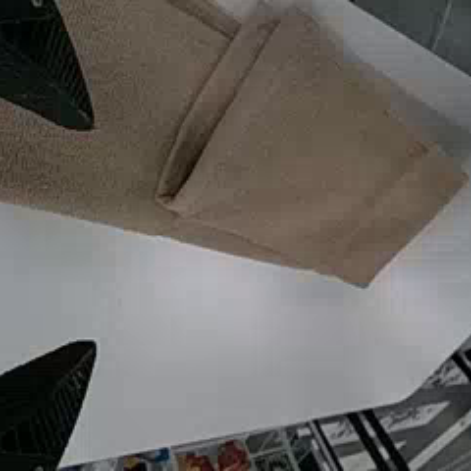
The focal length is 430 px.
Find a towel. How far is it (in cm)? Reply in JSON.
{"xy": [301, 169], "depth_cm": 36.3}
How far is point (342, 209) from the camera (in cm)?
41.7
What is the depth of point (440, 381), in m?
3.821
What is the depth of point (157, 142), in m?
0.297
